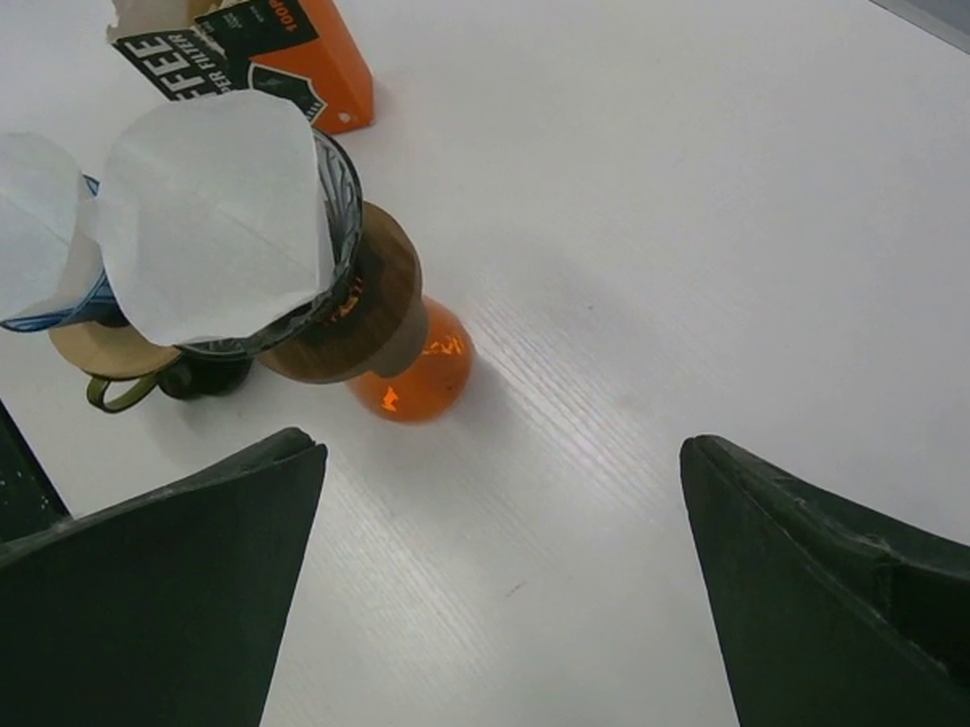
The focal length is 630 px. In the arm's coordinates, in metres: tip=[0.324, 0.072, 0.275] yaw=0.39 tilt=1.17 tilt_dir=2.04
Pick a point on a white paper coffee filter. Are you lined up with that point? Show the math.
White paper coffee filter: at (209, 224)
Going straight down, the gripper lands at: (579, 516)
Offset right in the picture: about -0.122 m
Offset up in the picture: about 0.093 m
Picture right, in the arm's axes = (cos(yaw), sin(yaw)) = (cos(0.39), sin(0.39)) = (0.925, 0.380)
Picture up, in the arm's axes = (-sin(yaw), cos(yaw)) = (-0.380, 0.925)
Move = offset right * picture right + offset up * picture up = -0.122 * (0.925, 0.380) + 0.093 * (-0.380, 0.925) = (-0.148, 0.040) m
Target = tip + move = (0.324, 0.072) + (-0.148, 0.040) = (0.176, 0.112) m
Length of the move = sqrt((-0.148)^2 + 0.040^2) = 0.153 m
Lined up (within 0.02 m)? 0.153 >= 0.02, so no
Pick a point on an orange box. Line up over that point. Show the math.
Orange box: at (198, 39)
Going straight down, the gripper lands at: (579, 516)
Offset right in the picture: about -0.239 m
Offset up in the picture: about 0.303 m
Picture right, in the arm's axes = (cos(yaw), sin(yaw)) = (cos(0.39), sin(0.39)) = (0.925, 0.380)
Picture up, in the arm's axes = (-sin(yaw), cos(yaw)) = (-0.380, 0.925)
Move = offset right * picture right + offset up * picture up = -0.239 * (0.925, 0.380) + 0.303 * (-0.380, 0.925) = (-0.336, 0.189) m
Target = tip + move = (0.324, 0.072) + (-0.336, 0.189) = (-0.012, 0.261) m
Length of the move = sqrt((-0.336)^2 + 0.189^2) = 0.386 m
Lined up already (within 0.02 m)? 0.386 >= 0.02, so no
